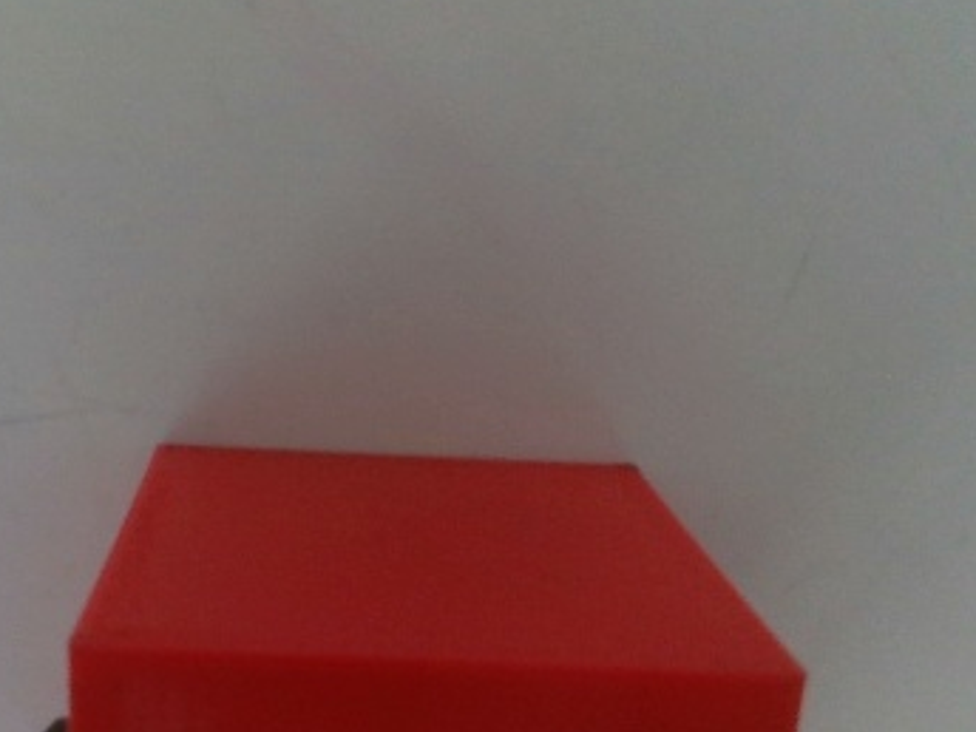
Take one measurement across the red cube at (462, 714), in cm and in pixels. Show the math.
Actual size ≈ 4.8 cm
Opposite edges: (69, 714), (798, 714)
Apparent size = 798 - 69 = 729 px
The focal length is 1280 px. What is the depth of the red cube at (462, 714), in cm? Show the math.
Distance = focal length × actual size / apparent size = 1280 × 4.8 / 729 = 8.4 cm
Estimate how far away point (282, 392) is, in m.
0.130
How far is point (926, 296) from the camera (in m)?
0.128
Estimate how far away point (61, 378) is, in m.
0.129
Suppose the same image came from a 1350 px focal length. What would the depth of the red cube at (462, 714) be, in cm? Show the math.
Distance = focal length × actual size / apparent size = 1350 × 4.8 / 729 = 8.9 cm
